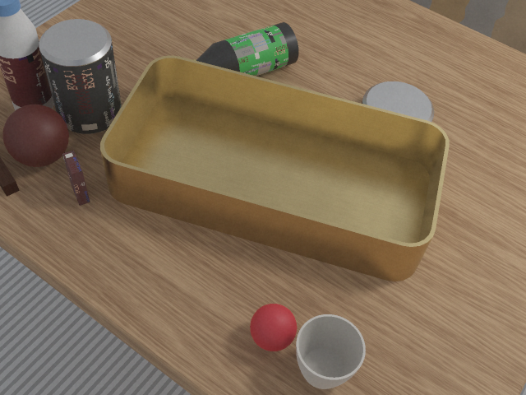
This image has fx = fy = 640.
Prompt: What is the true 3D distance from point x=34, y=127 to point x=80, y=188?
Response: approx. 3.0 inches

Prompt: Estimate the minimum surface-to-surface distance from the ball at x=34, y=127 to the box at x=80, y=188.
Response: approx. 0.9 inches

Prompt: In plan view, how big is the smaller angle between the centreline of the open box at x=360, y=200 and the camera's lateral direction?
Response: approx. 17 degrees

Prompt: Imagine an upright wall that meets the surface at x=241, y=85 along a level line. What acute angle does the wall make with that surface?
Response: approx. 0 degrees

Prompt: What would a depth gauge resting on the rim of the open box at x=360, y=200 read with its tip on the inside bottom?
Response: approx. 2.4 inches

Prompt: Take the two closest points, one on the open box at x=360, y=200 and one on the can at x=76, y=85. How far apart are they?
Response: approx. 1.0 inches

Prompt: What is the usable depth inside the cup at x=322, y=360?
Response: approx. 1.8 inches

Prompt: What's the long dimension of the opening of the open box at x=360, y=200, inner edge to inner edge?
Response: approx. 13.1 inches

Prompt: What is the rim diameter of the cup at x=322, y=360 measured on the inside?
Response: approx. 2.2 inches

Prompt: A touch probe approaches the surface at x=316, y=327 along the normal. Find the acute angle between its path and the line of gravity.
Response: approx. 81 degrees

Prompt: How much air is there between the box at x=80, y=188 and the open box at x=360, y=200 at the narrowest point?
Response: approx. 0.9 inches

